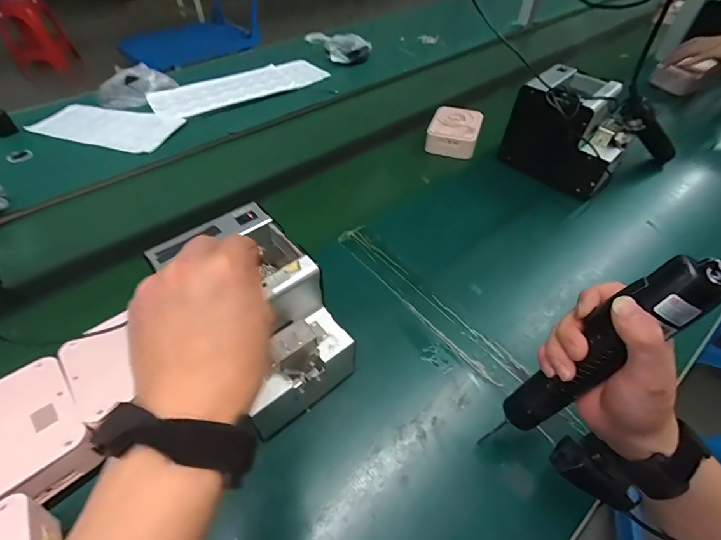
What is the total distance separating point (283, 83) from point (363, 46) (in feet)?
0.905

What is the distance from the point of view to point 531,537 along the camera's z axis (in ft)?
1.121

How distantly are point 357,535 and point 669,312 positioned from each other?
0.320m

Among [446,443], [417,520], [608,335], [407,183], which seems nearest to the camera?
[608,335]

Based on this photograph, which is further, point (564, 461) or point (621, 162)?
point (621, 162)

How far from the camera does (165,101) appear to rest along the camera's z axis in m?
0.876

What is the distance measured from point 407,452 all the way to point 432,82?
1.487 meters

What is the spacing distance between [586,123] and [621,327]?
1.527 ft

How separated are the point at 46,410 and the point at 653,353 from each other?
0.513 metres

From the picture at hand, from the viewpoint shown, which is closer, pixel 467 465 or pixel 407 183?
pixel 467 465

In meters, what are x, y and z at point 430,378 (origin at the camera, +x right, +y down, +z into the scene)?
(0.084, 0.132, 0.454)

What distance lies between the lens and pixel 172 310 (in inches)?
7.97

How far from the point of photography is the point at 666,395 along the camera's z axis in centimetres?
25.9

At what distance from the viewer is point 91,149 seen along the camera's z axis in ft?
2.523

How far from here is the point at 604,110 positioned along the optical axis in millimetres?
619

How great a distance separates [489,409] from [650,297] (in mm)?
224

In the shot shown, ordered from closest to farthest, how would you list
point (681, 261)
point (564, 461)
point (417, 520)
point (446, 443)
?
1. point (681, 261)
2. point (564, 461)
3. point (417, 520)
4. point (446, 443)

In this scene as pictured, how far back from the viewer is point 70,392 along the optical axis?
372 mm

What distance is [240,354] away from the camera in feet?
0.675

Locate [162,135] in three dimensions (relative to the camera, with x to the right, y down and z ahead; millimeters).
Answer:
(-419, -285, 795)

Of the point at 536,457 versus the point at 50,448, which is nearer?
the point at 50,448

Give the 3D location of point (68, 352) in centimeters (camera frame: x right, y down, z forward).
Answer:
(-31.3, 8.9, 40.3)

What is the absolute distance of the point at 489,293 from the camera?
2.216 ft
